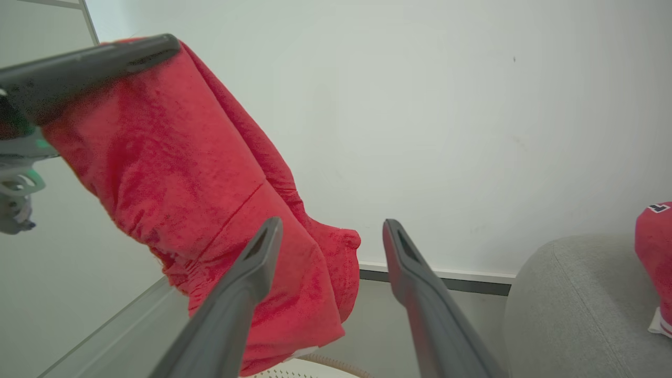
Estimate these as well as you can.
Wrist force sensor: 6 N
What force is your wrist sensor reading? My wrist force sensor reads 6 N.
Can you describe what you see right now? A red piece of fabric hangs from a dark gripper on the left above a pale, rounded rim with holes, with two gripper fingers in the foreground and a grey padded surface holding another red item on the right.
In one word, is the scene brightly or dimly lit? Brightly
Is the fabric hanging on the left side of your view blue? No, it's red.
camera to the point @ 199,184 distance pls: 0.141 metres
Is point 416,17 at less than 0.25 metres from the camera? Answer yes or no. no
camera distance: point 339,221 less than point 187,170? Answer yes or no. no
